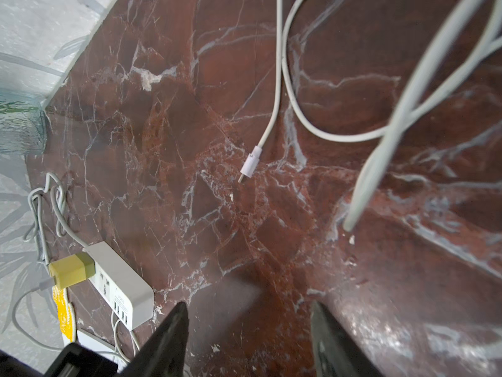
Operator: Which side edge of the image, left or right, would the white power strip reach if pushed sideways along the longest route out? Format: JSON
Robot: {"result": "right"}
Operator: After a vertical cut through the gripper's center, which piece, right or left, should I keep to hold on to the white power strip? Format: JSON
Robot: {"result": "left"}
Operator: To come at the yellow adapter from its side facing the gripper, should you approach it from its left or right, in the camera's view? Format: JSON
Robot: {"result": "right"}
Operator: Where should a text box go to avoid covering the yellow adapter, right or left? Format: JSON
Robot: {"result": "right"}
